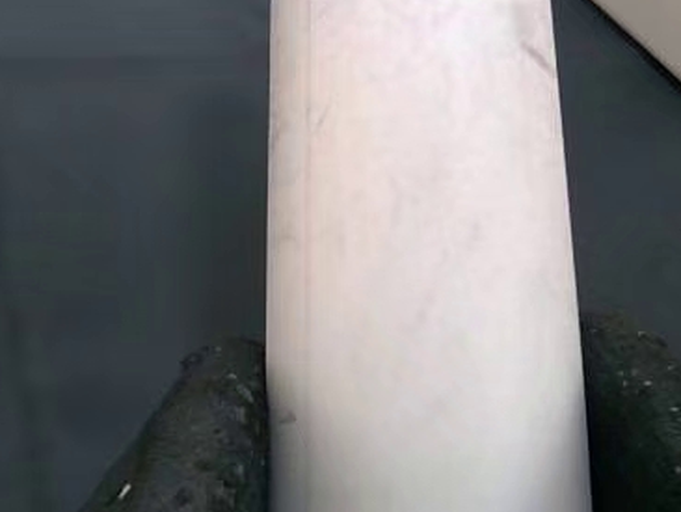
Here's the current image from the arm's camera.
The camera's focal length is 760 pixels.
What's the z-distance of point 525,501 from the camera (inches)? 2.8 inches
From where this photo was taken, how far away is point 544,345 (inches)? 3.0 inches
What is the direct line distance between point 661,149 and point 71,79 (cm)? 23.0 centimetres
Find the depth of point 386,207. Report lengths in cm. 7.8 centimetres
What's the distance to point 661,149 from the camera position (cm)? 30.9 centimetres
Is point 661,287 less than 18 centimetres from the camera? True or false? False
